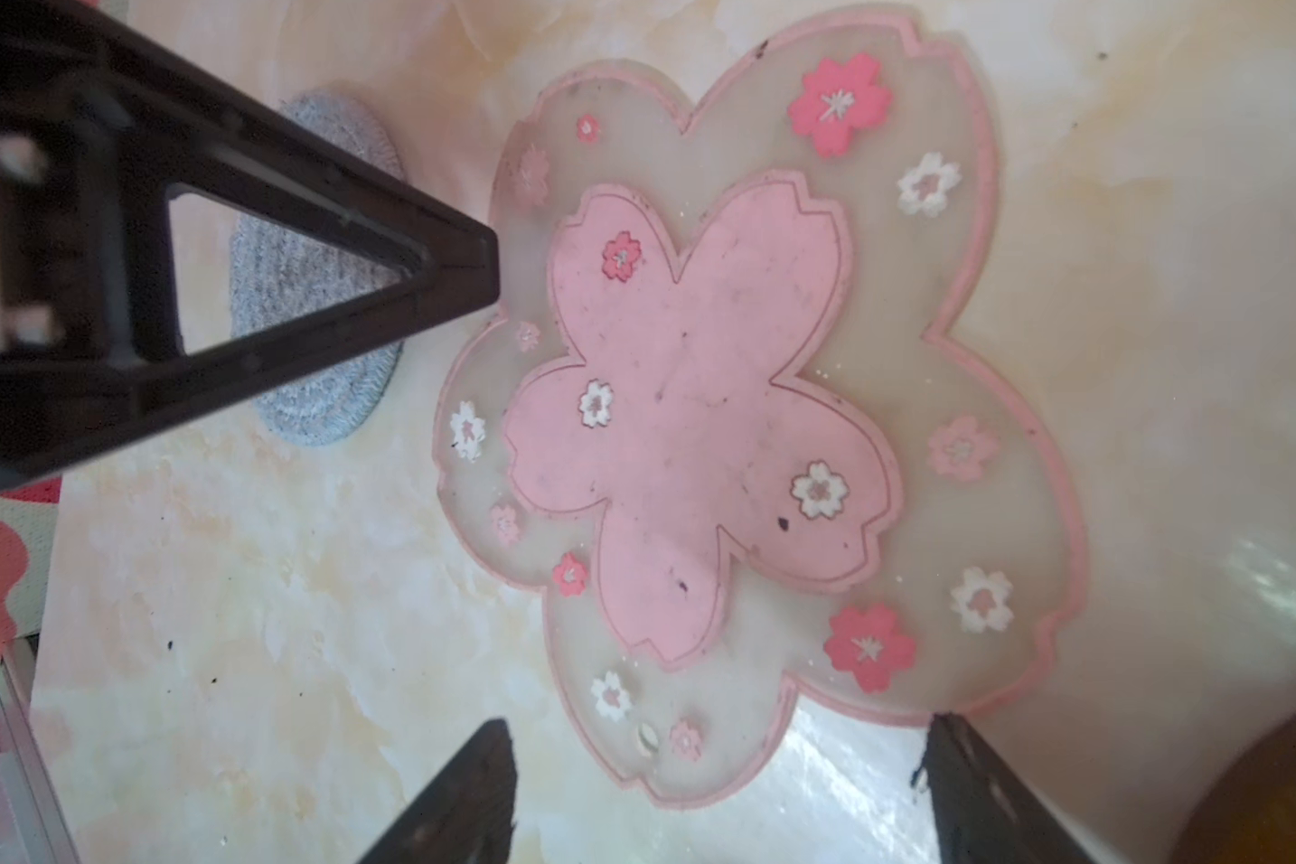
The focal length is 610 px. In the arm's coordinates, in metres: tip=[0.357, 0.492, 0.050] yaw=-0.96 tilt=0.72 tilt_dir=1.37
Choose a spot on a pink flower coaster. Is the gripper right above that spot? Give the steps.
Pink flower coaster: pixel (774, 491)
Going straight down, the gripper lands at: (783, 688)
Error right in the image ≈ -0.002 m
Error up in the image ≈ 0.036 m
Image right, in the arm's axes = (cos(yaw), sin(yaw)) = (cos(-0.96), sin(-0.96)) = (0.574, -0.819)
Image up, in the arm's axes = (-sin(yaw), cos(yaw)) = (0.819, 0.574)
Move = error right × image right + error up × image up = -0.002 × (0.574, -0.819) + 0.036 × (0.819, 0.574) = (0.028, 0.022) m
Goal = tip + move = (0.357, 0.492) + (0.028, 0.022) = (0.385, 0.514) m
Length of the move = √(0.028² + 0.022²) = 0.036 m
Lined up (within 0.02 m)? 0.036 ≥ 0.02, so no
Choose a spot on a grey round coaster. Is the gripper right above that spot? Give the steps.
Grey round coaster: pixel (291, 277)
Going straight down, the gripper lands at: (783, 688)
Error right in the image ≈ -0.172 m
Error up in the image ≈ 0.094 m
Image right, in the arm's axes = (cos(yaw), sin(yaw)) = (cos(-0.96), sin(-0.96)) = (0.574, -0.819)
Image up, in the arm's axes = (-sin(yaw), cos(yaw)) = (0.819, 0.574)
Move = error right × image right + error up × image up = -0.172 × (0.574, -0.819) + 0.094 × (0.819, 0.574) = (-0.022, 0.195) m
Goal = tip + move = (0.357, 0.492) + (-0.022, 0.195) = (0.335, 0.687) m
Length of the move = √((-0.022)² + 0.195²) = 0.196 m
Lined up (within 0.02 m)? 0.196 ≥ 0.02, so no
